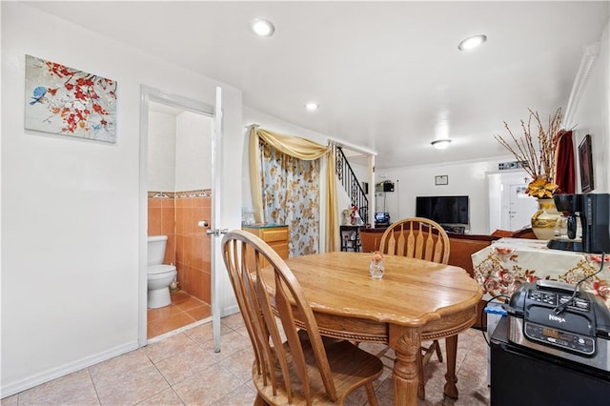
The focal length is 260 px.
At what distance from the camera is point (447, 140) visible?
458 cm

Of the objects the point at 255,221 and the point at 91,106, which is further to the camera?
the point at 255,221

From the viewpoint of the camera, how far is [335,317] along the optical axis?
901mm

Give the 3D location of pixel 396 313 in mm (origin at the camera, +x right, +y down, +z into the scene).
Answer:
(298, 357, 850)

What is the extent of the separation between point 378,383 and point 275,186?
8.44ft

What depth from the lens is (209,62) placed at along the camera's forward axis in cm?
218

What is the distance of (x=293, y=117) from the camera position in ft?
11.6

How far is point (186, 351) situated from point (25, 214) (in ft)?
4.42

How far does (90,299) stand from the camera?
1.77 meters

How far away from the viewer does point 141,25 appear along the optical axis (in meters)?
1.73

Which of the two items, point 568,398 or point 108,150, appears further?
point 108,150

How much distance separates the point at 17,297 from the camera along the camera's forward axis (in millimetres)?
1521

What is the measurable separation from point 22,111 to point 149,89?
763mm

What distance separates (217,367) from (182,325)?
79 centimetres

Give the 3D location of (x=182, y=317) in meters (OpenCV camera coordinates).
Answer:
(-1.17, 1.09, 2.50)

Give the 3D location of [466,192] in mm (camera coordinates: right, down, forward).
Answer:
(4091, -278, 6637)

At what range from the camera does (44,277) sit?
1.61 metres

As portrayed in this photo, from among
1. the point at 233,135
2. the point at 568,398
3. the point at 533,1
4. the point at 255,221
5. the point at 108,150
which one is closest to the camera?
the point at 568,398

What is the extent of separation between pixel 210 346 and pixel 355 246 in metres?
3.23

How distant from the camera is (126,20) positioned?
5.53ft

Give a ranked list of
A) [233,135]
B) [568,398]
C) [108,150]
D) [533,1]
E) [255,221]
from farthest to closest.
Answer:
[255,221] → [233,135] → [108,150] → [533,1] → [568,398]

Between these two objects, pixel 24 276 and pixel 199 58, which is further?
pixel 199 58

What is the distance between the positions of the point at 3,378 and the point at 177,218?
195 cm
